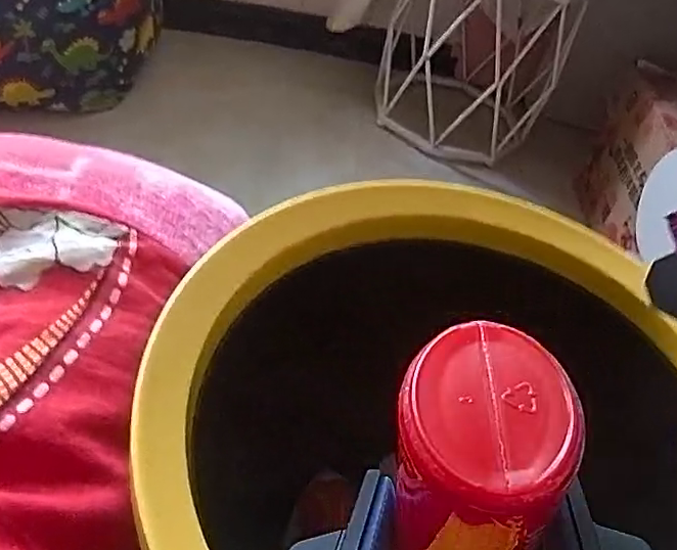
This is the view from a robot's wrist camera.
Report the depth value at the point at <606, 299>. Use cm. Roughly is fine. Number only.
30

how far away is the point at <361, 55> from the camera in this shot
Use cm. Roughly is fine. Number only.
143

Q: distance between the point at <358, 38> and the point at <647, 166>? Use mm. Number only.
736

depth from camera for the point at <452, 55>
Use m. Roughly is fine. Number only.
1.40

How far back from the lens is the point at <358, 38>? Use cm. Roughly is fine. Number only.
140

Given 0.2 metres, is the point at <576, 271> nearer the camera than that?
No

